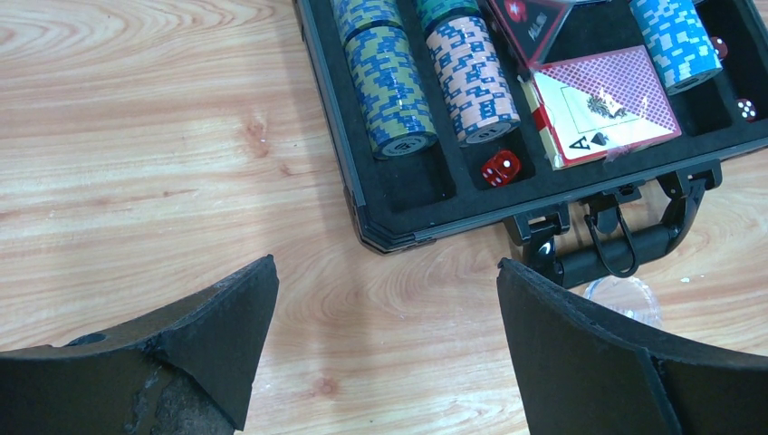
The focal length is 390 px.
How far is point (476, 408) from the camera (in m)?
0.25
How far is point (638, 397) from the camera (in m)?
0.07
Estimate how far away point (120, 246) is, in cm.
23.8
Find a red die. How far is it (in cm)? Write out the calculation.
Position in the image: (500, 168)
Edge pixels: (486, 181), (517, 155)
Span in the image = √((517 − 486)² + (181 − 155)²) = 40 px
Physical span ≈ 2.4 cm
Distance from the camera = focal length × physical span / span in the image = 390 × 2.4 / 40 = 23.4 cm
